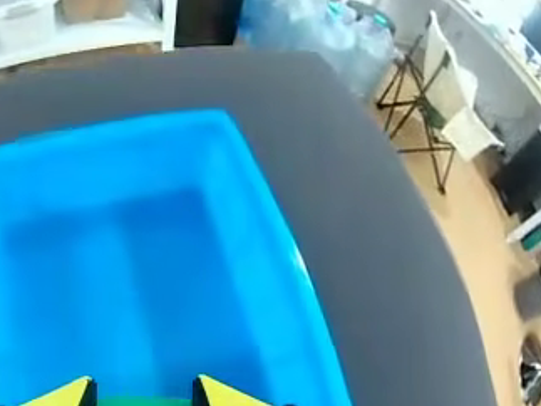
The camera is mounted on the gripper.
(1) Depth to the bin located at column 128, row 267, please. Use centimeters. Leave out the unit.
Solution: 20.8
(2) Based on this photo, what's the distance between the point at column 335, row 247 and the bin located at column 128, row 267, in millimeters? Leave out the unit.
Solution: 156
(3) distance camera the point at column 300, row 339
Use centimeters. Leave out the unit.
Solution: 16.6
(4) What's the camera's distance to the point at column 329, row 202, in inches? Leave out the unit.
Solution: 11.7
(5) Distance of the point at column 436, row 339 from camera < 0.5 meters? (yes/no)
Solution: yes
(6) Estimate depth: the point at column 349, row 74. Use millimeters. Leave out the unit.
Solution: 1446
